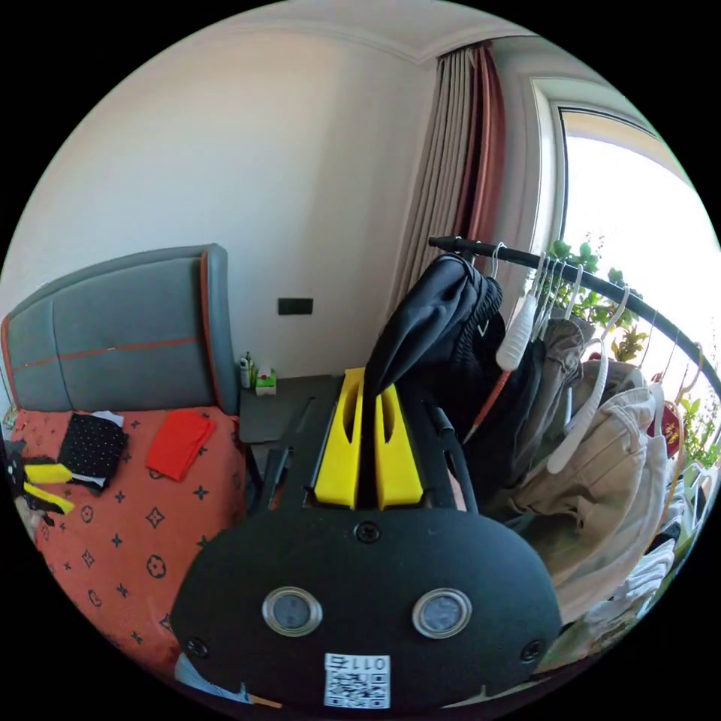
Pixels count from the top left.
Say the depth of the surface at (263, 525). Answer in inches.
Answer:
1.7 inches
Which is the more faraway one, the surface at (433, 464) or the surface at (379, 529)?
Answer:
the surface at (433, 464)
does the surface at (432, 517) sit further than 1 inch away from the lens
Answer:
yes
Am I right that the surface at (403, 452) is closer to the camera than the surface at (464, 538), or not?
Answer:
no
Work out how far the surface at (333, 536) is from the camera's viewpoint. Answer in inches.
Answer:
1.7 inches
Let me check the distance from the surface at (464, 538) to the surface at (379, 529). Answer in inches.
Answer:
0.9 inches
